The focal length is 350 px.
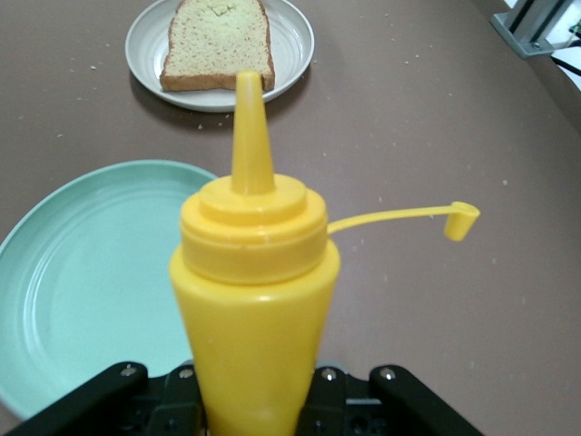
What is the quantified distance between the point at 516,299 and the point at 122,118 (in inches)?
15.49

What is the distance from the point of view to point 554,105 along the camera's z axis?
382 mm

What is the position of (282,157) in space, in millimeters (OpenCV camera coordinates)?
(-9, -59, 334)

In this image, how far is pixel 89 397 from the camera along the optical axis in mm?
90

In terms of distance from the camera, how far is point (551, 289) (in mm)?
285

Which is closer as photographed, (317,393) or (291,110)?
(317,393)

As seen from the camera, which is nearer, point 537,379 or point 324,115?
point 537,379

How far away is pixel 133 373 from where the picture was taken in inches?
4.00

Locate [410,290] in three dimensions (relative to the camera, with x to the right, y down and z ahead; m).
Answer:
(0.094, 0.056, 0.280)

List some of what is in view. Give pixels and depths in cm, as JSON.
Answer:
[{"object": "mint green plate", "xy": [82, 282], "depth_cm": 26.6}, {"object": "yellow mustard bottle", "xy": [254, 300], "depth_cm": 7.4}]

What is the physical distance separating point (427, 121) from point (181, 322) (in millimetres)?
303

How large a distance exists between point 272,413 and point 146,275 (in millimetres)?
212

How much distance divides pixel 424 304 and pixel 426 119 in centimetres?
19.7

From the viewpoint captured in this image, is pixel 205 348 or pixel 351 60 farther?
pixel 351 60

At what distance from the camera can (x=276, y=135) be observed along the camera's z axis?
1.136 ft

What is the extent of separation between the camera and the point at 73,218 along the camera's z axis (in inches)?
11.23

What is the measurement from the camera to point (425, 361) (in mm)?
255

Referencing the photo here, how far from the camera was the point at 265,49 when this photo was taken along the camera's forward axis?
37.0 cm
